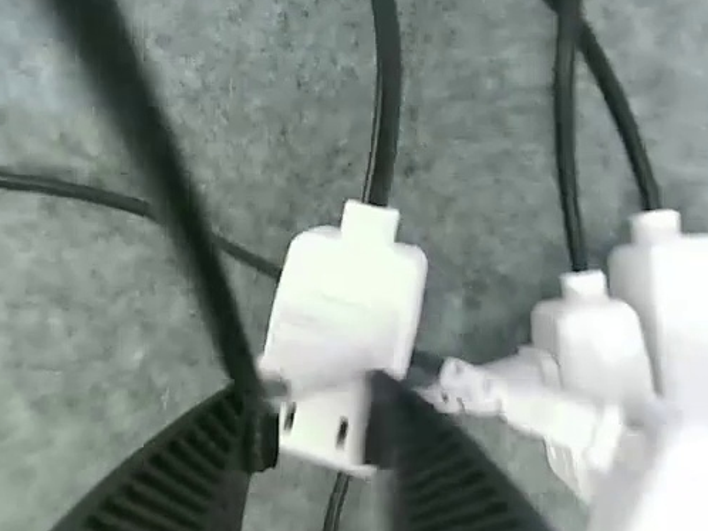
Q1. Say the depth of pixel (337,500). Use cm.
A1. 17.5

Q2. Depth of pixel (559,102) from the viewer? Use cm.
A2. 17.5

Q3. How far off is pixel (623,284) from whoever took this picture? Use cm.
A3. 16.6

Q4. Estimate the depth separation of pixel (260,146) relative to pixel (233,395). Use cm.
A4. 5.3

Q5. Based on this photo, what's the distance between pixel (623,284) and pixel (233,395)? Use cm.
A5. 10.6

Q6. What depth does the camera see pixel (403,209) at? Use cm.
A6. 17.4

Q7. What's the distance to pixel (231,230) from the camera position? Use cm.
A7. 16.9

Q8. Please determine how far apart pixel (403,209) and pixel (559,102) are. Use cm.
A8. 5.1

